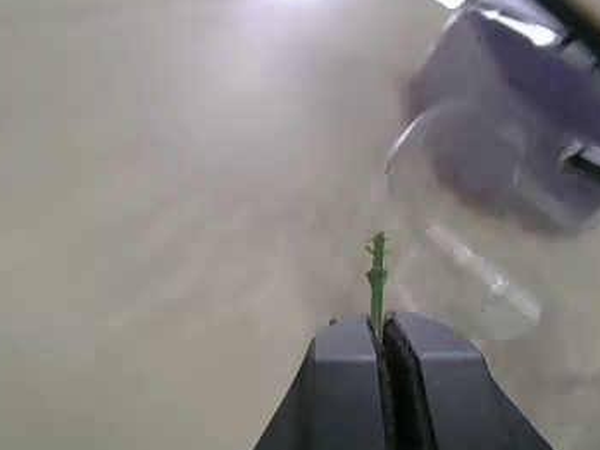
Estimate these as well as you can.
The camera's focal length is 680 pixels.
distance from camera to point (299, 211)? -> 34.2 cm
Compute the depth of point (300, 392) in camera coordinates. -> 7.8 cm
Let me know the depth of point (256, 178). -> 34.3 cm
